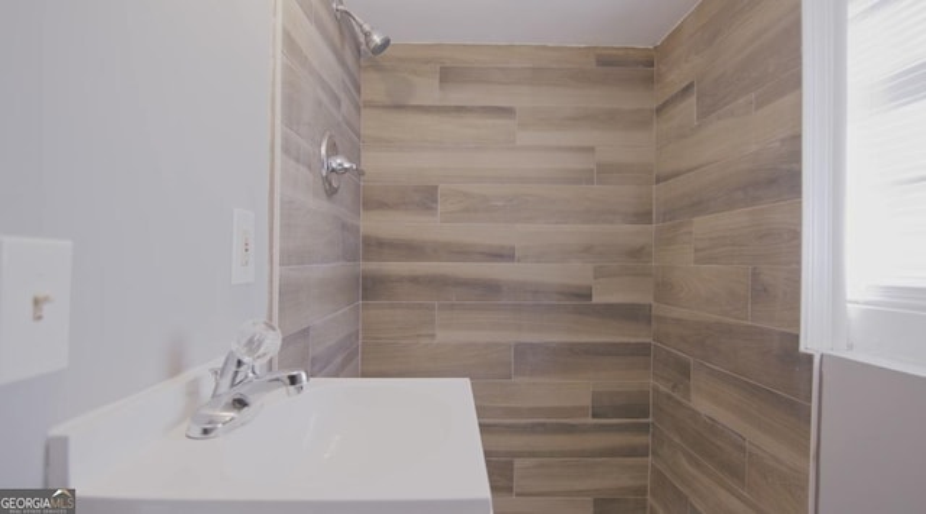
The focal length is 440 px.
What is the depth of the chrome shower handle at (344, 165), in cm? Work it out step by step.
Opposite edges: (328, 132), (357, 176)
True size ≈ 15.5 cm
Apparent size = √((357 − 328)² + (176 − 132)²) = 53 px
Distance = focal length × true size / apparent size = 440 × 15.5 / 53 = 128.7 cm
